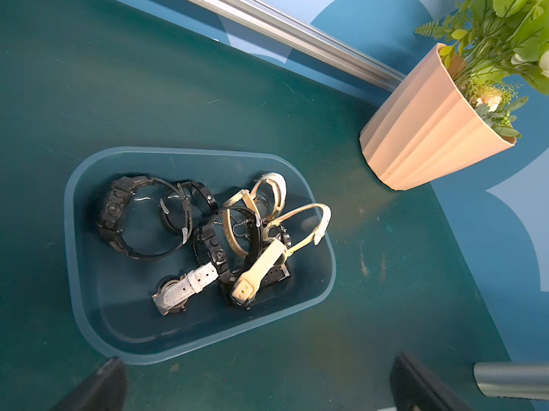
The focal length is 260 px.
### How deep is the cream strap near (243, 195) relative to the fingertips, in the gripper's pointing direction? [cm] Leave out the unit.
20.8

### Does reaching the cream strap near (243, 195) mean moving the hand left or right?
left

